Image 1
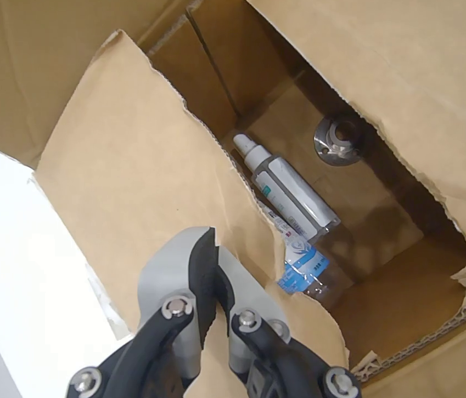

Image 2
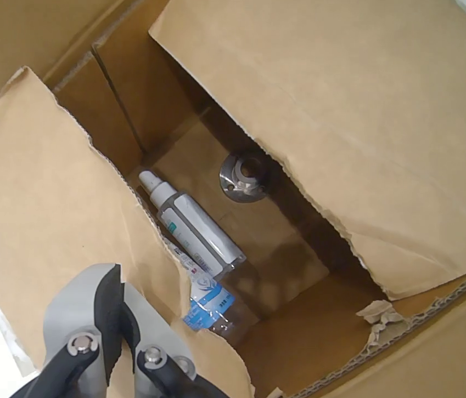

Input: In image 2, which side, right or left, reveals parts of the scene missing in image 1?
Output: right
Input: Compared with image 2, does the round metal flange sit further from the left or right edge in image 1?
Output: left
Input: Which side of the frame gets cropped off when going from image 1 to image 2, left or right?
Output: left
